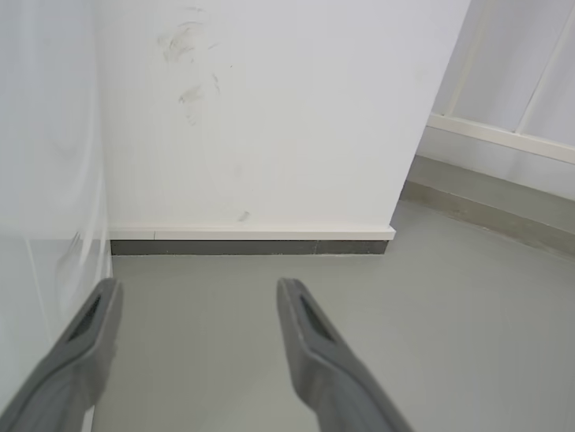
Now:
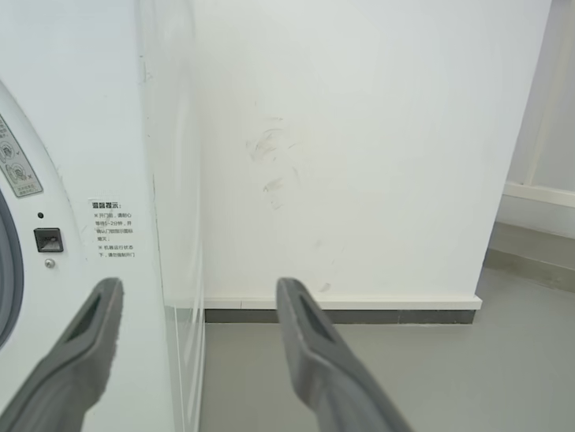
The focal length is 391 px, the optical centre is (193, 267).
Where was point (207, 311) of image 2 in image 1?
[112, 243]
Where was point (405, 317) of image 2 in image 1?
[322, 248]
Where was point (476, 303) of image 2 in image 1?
[390, 234]
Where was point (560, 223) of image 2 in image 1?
[471, 157]
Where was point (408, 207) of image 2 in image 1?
[334, 128]
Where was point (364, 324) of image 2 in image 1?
[282, 254]
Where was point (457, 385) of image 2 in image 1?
[368, 316]
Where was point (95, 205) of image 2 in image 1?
out of view
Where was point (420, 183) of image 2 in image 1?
[348, 101]
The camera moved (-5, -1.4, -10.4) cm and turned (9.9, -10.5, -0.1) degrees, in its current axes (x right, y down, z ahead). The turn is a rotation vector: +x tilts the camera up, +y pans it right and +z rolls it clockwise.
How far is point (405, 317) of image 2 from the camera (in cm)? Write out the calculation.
Same point in image 1: (322, 248)
Lens distortion: small
Corrected for the turn = (322, 248) rotated by (-9.9, 10.5, 0.1) degrees = (409, 318)
Parallax in x = 409 - 405 = 4 px, too small to triangulate
Depth ~ 100.3 cm
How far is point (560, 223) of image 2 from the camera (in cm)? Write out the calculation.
Same point in image 1: (471, 157)
Lens distortion: too large to triangulate
Depth ~ 127.3 cm
